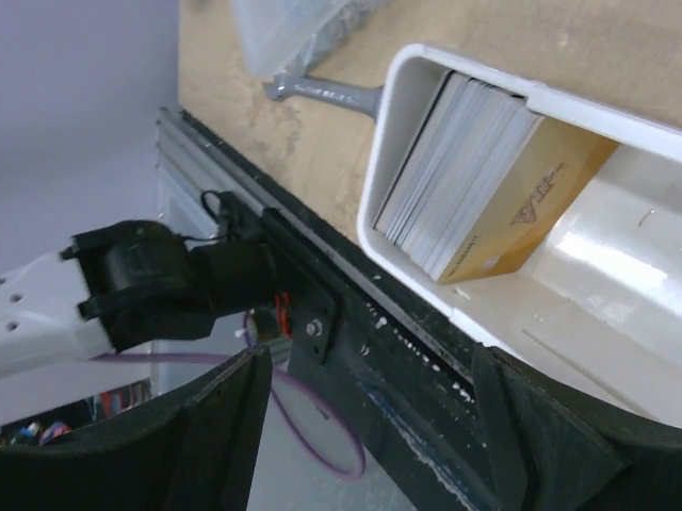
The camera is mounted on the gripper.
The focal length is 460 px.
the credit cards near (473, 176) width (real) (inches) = 2.8
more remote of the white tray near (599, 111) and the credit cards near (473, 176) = credit cards
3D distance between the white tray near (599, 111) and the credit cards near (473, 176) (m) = 0.054
